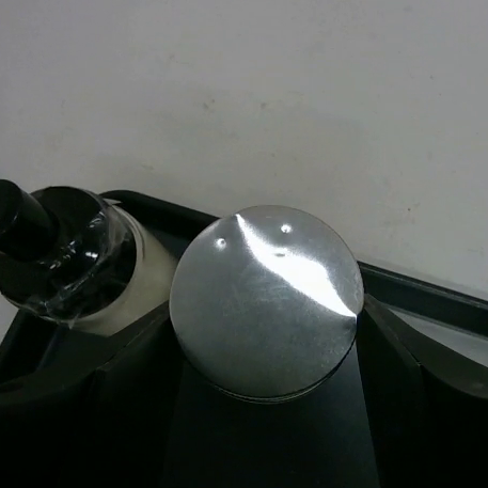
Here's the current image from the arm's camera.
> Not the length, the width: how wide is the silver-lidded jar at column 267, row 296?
Approx. 5.6 centimetres.
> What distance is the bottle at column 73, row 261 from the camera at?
Approx. 16.9 centimetres.
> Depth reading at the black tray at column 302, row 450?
Approx. 24.5 centimetres.
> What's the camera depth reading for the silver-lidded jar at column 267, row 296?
Approx. 12.0 centimetres.
